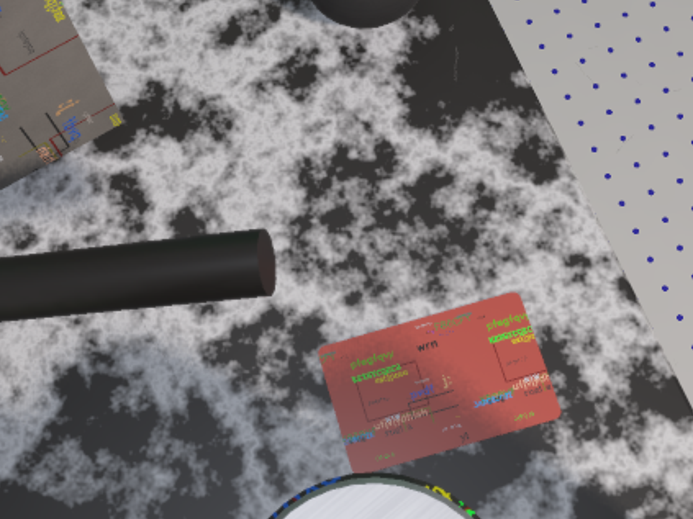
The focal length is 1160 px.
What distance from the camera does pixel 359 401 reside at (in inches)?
18.49

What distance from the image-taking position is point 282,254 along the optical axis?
489 millimetres

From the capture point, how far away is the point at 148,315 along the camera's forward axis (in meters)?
0.483

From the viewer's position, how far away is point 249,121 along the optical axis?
507 mm

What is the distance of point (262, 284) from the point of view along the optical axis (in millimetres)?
361

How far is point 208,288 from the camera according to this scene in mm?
363
